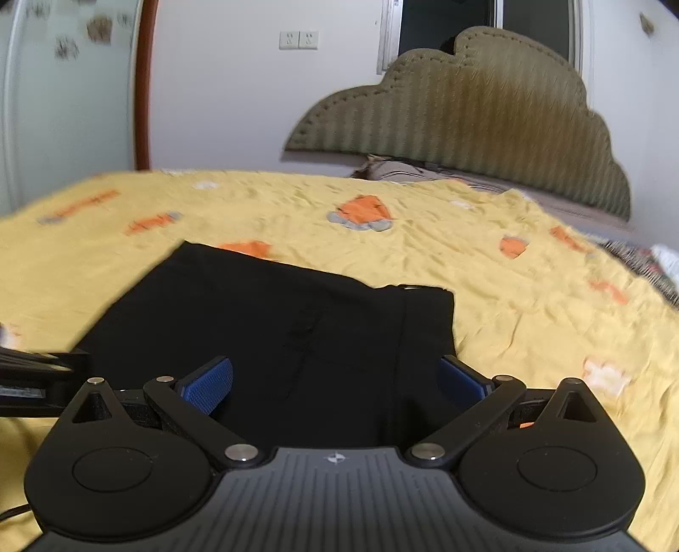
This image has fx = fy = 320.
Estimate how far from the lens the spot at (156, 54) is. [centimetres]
about 103.7 cm
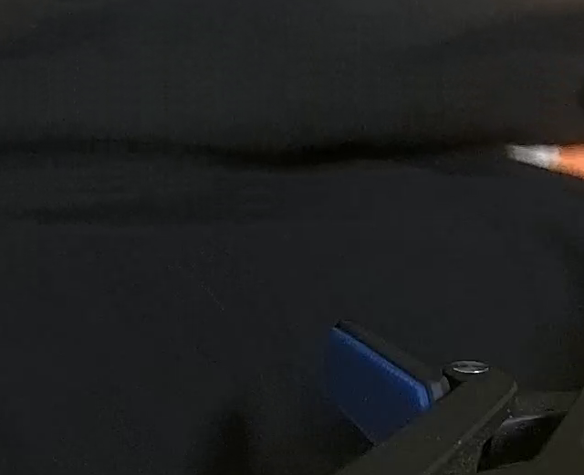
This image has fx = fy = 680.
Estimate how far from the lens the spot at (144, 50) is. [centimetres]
about 32.6 cm
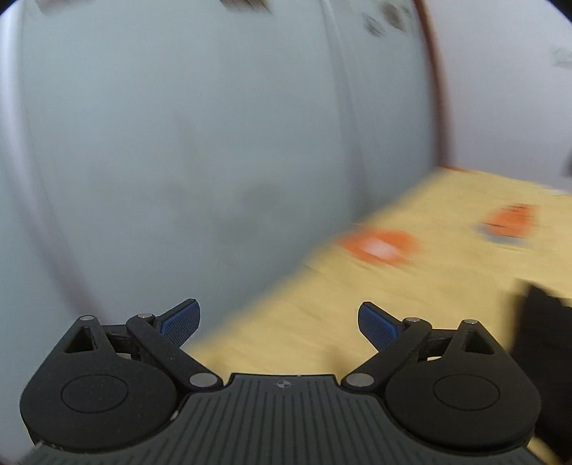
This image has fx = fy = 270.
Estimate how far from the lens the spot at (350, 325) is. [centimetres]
about 25.5 cm
